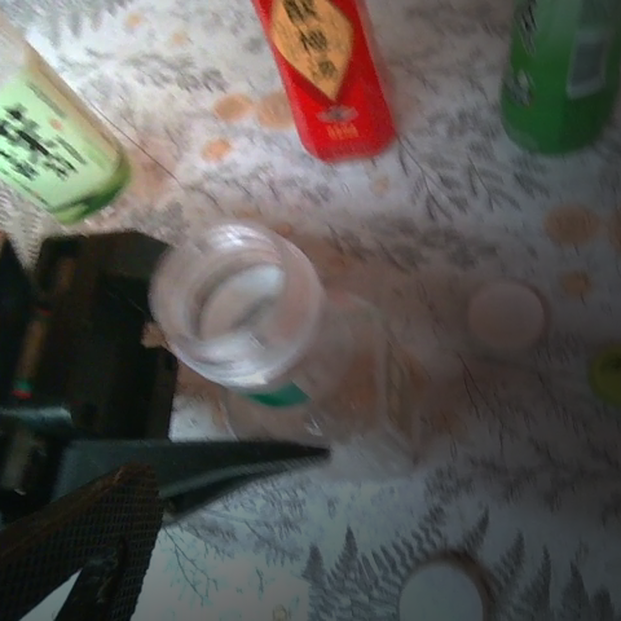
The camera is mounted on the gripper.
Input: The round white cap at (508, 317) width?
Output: approx. 0.040m
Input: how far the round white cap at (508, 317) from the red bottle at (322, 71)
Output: approx. 0.161m
